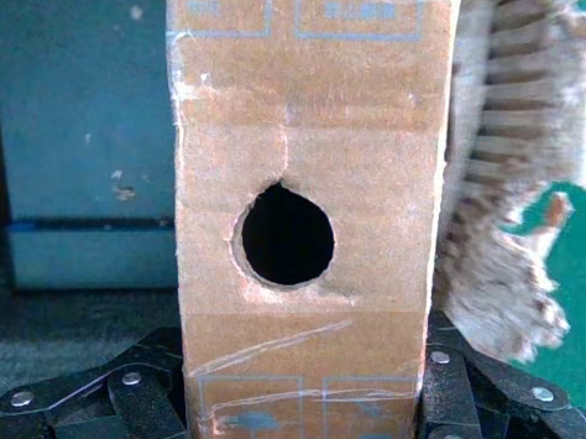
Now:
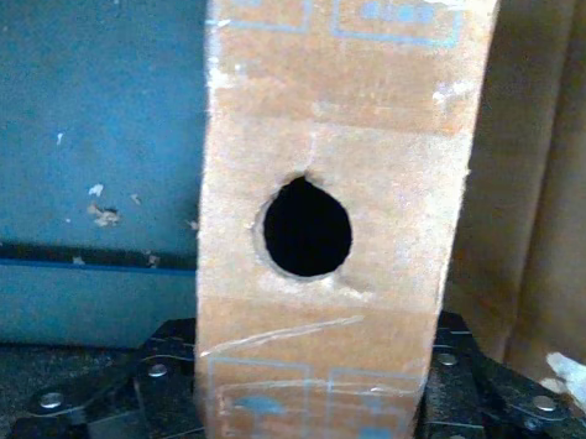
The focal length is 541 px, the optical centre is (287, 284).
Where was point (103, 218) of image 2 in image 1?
[123, 194]
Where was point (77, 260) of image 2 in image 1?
[107, 227]
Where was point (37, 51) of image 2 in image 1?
[70, 78]
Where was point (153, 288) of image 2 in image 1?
[161, 242]
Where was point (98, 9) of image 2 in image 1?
[110, 46]
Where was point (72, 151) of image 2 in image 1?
[97, 146]
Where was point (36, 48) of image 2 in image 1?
[69, 76]
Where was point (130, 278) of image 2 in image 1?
[144, 236]
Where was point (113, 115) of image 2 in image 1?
[125, 119]
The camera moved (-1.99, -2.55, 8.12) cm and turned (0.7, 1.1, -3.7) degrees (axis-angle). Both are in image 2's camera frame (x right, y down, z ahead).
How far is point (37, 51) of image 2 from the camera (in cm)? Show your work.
In image 1: (70, 78)
Lens distortion: small
Without the rotation = (70, 78) rotated by (-0.7, -1.1, 3.7) degrees = (73, 70)
Parallax in x = 73 - 37 = 36 px
Pixels from centre = 73 - 287 = -214 px
Depth = (focal length · move right - pixels from centre · move ahead) / parallax = (541 · (-1.99) - (-214) · 8.12) / 36 = (-1076.59 - (-1737.68)) / 36 = 661.09 / 36 = 18.4 cm
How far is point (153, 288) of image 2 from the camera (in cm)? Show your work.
In image 1: (161, 242)
Lens distortion: small
Without the rotation = (161, 242) rotated by (-0.7, -1.1, 3.7) degrees = (153, 240)
Parallax in y = 240 - 288 = -48 px
Pixels from centre = 240 - 284 = -44 px
Depth = (focal length · move down - pixels from centre · move ahead) / parallax = (541 · (-2.55) - (-44) · 8.12) / (-48) = (-1379.55 - (-357.28)) / (-48) = -1022.27 / (-48) = 21.3 cm
